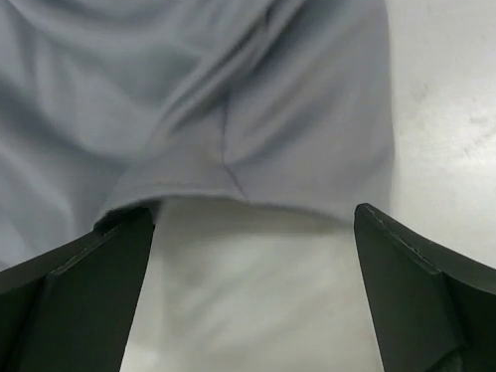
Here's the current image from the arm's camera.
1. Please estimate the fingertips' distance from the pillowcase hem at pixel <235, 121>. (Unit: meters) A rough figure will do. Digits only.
0.11
